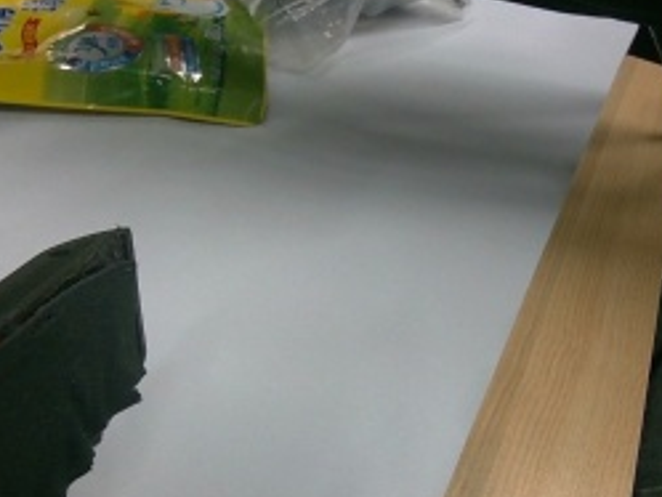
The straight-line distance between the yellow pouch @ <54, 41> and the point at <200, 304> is 16.9 cm.
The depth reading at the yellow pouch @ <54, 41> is 27.6 cm.
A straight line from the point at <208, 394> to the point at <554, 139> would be 23.1 cm long.
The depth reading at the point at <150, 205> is 22.3 cm.
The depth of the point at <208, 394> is 16.4 cm.
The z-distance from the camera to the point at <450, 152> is 27.9 cm.
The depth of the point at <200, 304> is 18.9 cm.
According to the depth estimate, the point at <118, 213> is 21.7 cm from the camera.
